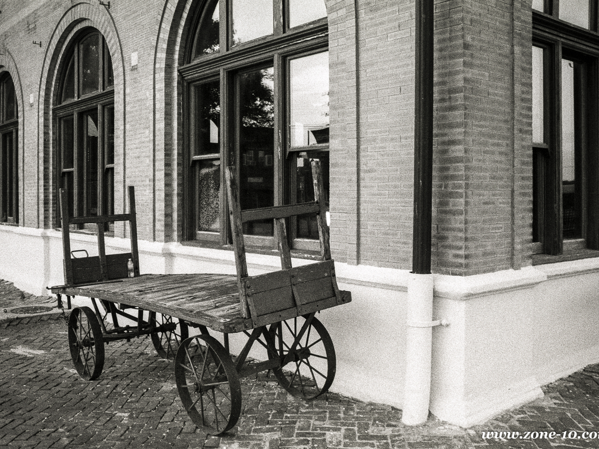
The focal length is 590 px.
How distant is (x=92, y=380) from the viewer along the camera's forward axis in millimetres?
5807

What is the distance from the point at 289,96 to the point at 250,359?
2844 mm

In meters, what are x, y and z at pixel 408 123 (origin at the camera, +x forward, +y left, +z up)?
(4.91, -0.91, 0.84)

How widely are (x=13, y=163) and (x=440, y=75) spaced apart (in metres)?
12.0

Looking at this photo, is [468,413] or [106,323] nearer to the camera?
[468,413]

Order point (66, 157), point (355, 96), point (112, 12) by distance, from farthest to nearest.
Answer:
point (66, 157)
point (112, 12)
point (355, 96)

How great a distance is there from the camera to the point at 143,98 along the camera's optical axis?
27.0 feet

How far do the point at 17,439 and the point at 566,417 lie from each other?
4264 mm

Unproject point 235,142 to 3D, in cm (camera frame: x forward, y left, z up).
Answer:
(721, 78, 100)

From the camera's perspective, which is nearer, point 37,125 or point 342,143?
point 342,143

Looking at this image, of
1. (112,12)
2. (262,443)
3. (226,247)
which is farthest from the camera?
(112,12)

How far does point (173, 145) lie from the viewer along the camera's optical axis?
7.90 meters

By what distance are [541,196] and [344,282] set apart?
2.35 meters

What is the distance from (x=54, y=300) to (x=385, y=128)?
766cm

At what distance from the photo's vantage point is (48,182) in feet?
37.3

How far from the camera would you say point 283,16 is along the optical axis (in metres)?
6.44

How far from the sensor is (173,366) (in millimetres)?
5963

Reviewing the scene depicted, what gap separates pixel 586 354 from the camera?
20.0ft

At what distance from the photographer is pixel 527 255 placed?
5.30 metres

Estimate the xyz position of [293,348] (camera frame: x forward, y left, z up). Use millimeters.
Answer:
(4832, 50, -1015)

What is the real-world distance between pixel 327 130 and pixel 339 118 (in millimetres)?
609

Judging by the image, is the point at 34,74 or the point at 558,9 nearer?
the point at 558,9

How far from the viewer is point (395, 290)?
4997 mm
